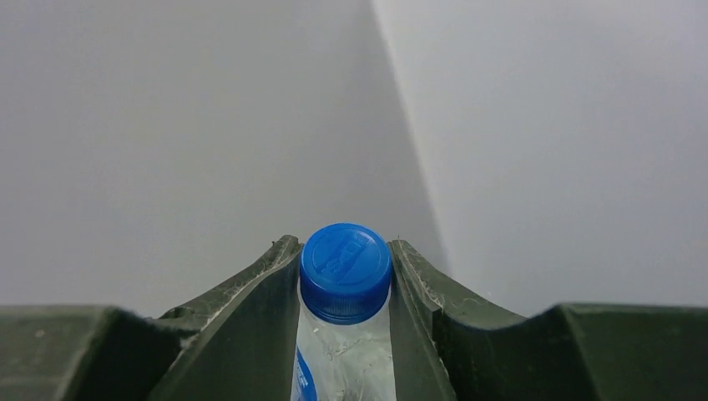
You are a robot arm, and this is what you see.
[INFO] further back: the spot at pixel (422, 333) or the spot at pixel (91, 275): the spot at pixel (91, 275)
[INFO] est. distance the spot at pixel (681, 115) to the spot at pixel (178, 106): 22.4 inches
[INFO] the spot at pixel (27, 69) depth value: 17.1 inches
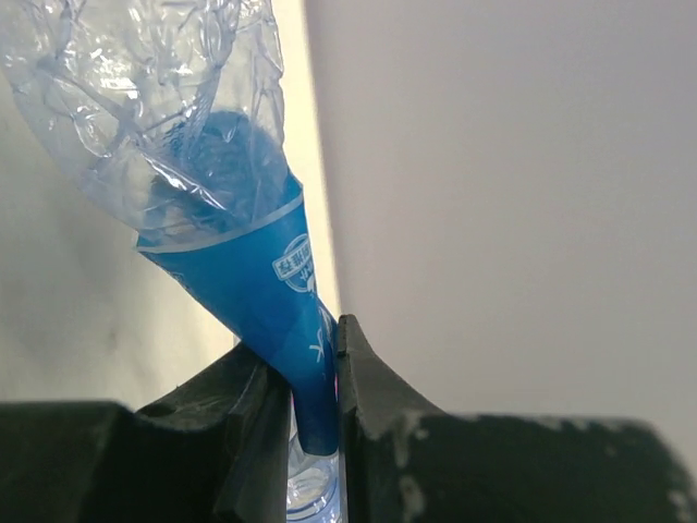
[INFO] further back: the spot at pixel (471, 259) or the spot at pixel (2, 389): the spot at pixel (471, 259)
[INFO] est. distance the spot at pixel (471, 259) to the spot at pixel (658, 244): 5.0 inches
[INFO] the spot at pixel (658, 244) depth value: 13.0 inches
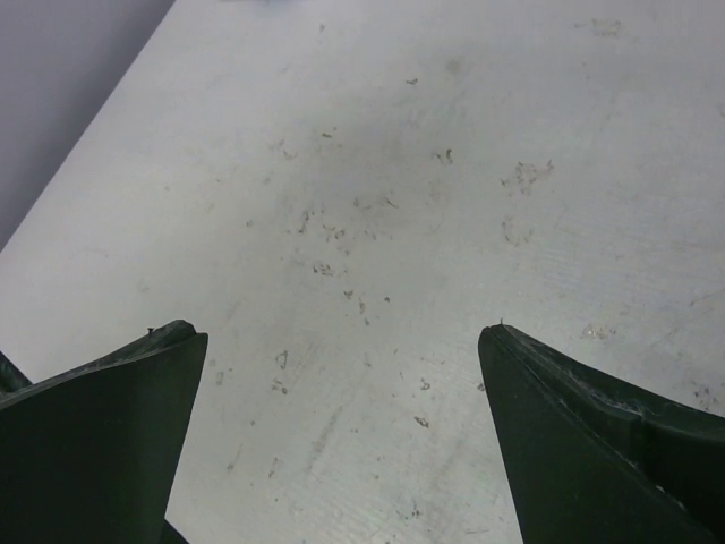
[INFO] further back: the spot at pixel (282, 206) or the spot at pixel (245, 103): the spot at pixel (245, 103)
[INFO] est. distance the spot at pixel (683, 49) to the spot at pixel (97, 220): 22.9 inches
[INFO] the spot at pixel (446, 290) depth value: 13.9 inches
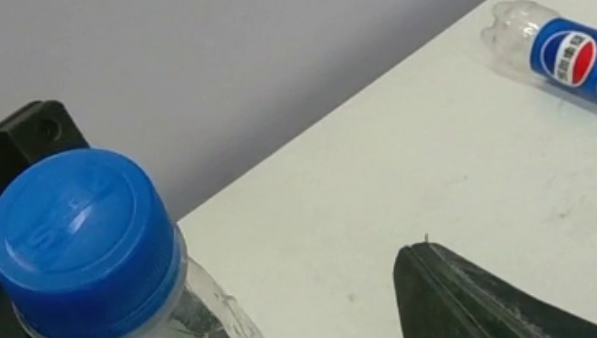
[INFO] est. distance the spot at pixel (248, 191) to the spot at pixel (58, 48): 9.6 inches
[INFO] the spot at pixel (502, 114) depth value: 27.6 inches
